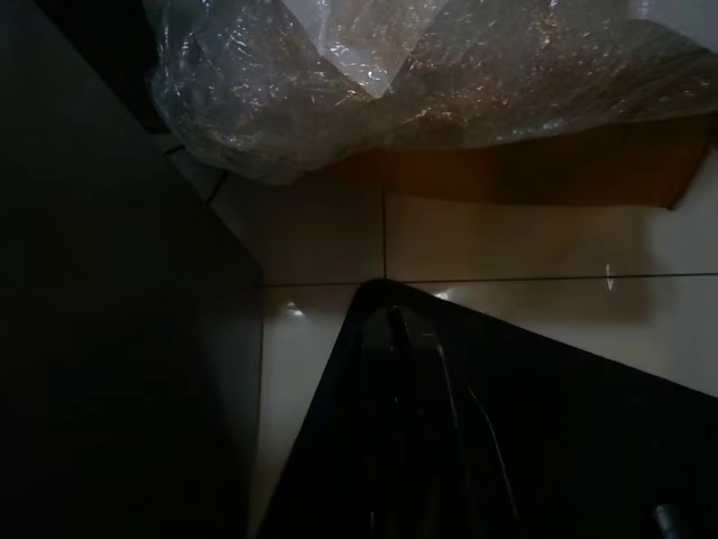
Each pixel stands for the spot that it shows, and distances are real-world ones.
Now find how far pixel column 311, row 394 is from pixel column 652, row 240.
54 cm
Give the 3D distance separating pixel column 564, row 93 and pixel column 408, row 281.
36 cm
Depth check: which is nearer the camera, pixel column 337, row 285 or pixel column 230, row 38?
Pixel column 230, row 38
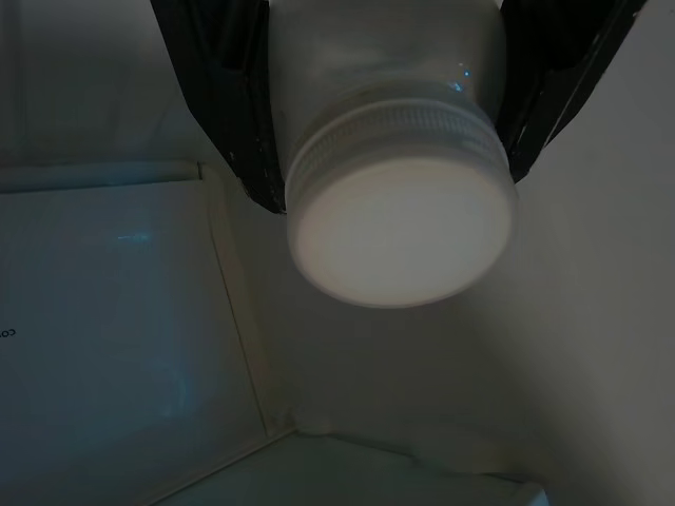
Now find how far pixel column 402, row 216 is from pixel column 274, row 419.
34 cm
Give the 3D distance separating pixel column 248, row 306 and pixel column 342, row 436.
13 cm
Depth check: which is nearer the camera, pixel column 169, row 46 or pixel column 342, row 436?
Pixel column 169, row 46
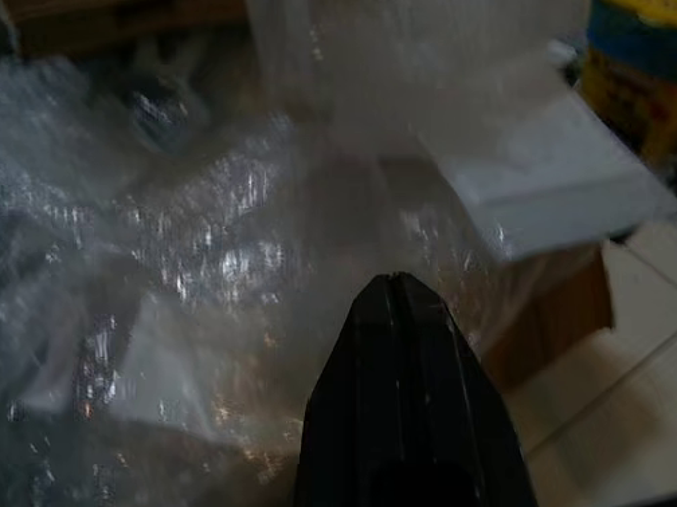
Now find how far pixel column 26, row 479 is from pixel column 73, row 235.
17 cm
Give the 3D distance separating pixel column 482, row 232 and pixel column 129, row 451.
28 cm
